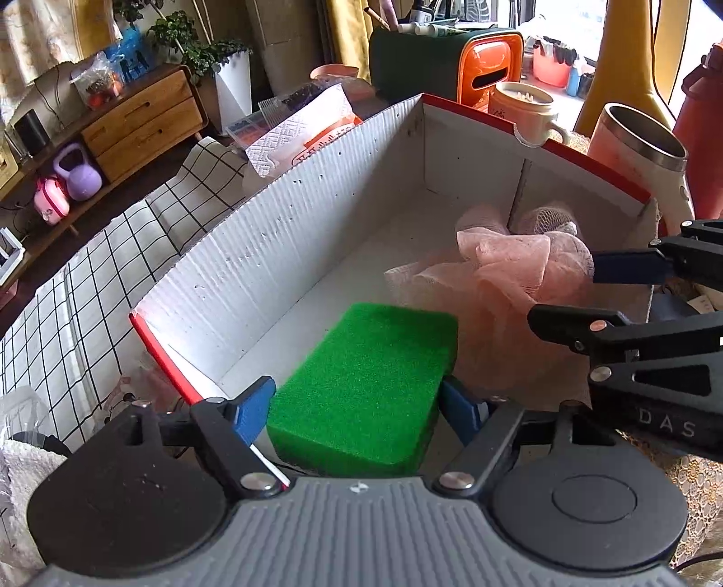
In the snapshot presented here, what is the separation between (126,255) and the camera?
33.5cm

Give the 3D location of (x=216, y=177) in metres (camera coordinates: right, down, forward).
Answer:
(-0.179, -0.155, 0.381)

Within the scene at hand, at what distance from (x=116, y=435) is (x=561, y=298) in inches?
7.38

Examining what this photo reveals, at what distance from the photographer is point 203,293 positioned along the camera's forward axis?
0.619ft

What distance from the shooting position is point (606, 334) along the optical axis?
0.093 metres

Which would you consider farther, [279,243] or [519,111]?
[519,111]

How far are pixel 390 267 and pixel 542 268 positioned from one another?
0.149 meters

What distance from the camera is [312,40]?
47.12 inches

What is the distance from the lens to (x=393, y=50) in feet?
1.057

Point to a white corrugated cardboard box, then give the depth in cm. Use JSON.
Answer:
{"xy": [271, 253], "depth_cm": 22.0}

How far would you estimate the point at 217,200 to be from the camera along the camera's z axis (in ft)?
1.172

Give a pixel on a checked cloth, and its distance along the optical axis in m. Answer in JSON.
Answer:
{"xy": [86, 289], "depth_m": 0.319}

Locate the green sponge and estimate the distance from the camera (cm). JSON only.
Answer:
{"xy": [366, 389], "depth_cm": 13.8}

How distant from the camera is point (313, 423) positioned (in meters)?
0.127

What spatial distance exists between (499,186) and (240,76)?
150.3cm

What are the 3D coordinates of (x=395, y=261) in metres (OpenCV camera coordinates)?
(0.032, -0.033, 0.284)

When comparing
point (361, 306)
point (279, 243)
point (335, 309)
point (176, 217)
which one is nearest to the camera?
point (361, 306)

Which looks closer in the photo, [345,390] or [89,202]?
[345,390]

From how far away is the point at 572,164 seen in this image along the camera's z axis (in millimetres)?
196

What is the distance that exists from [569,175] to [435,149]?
125 mm
